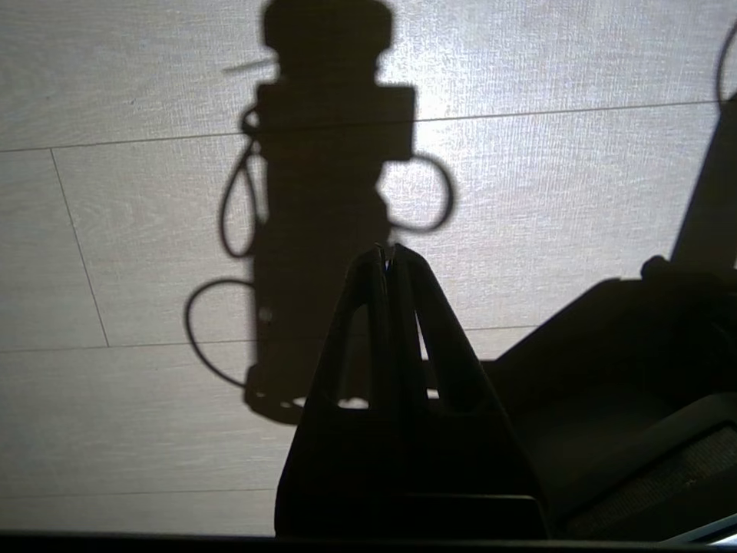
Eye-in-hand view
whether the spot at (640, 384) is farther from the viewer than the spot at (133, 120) yep
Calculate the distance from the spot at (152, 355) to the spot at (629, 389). 474 millimetres
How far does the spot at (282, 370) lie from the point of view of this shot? 502 millimetres
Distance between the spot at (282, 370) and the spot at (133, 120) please 267 millimetres
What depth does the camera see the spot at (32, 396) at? 512 millimetres
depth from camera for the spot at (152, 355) 492 millimetres
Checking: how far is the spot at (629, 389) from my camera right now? 500 millimetres
